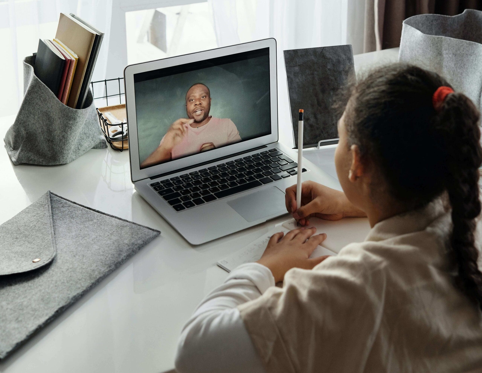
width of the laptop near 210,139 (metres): 0.33
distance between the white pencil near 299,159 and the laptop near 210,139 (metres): 0.20
